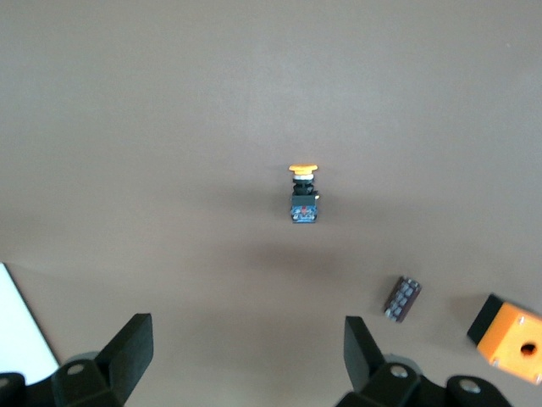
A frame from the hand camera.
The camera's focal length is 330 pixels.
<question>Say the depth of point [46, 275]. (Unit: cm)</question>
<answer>54.1 centimetres</answer>
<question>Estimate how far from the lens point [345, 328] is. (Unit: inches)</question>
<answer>5.7 inches</answer>
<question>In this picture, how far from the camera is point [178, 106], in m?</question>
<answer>0.468 metres</answer>
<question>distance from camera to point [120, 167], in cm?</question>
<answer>49.3 centimetres</answer>
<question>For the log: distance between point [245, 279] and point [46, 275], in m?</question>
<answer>0.337 metres</answer>
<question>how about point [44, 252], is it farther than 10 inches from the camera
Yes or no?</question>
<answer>yes</answer>
